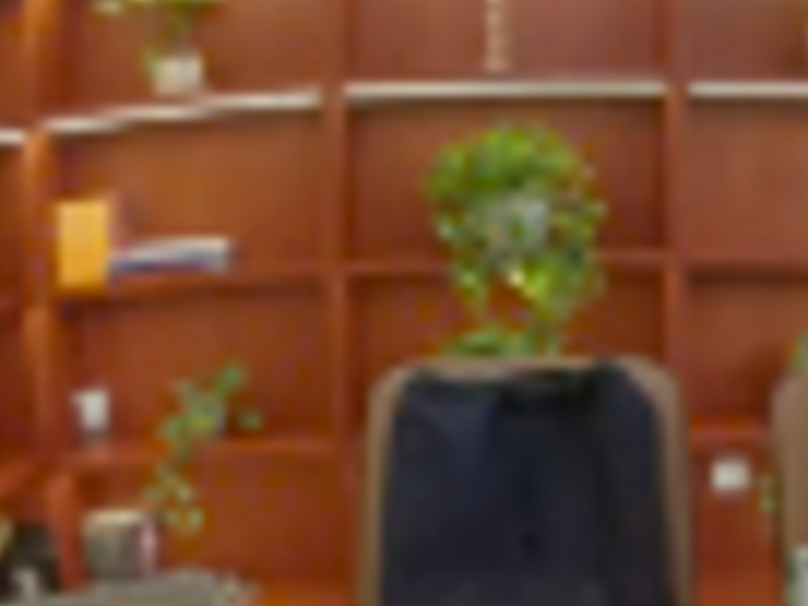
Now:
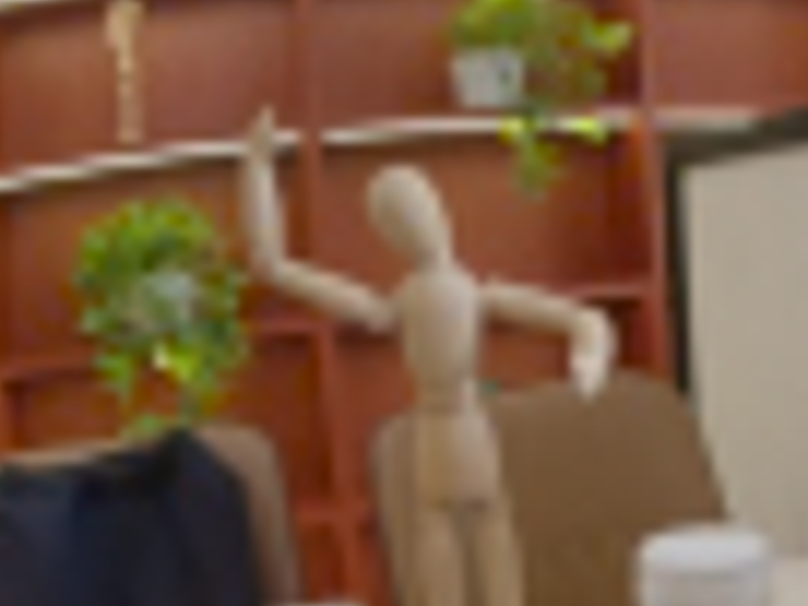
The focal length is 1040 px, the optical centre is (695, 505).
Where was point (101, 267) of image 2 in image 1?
[458, 184]
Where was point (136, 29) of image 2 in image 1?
out of view
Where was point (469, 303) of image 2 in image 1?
out of view
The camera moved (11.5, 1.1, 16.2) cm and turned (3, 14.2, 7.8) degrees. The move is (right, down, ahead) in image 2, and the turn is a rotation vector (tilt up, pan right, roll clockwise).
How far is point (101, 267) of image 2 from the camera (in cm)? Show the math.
In image 1: (458, 184)
Lens distortion: too large to triangulate
Estimated depth ≈ 193.1 cm
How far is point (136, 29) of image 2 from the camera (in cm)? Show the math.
In image 1: out of view, so can't triangulate
Estimated depth ≈ 192.9 cm
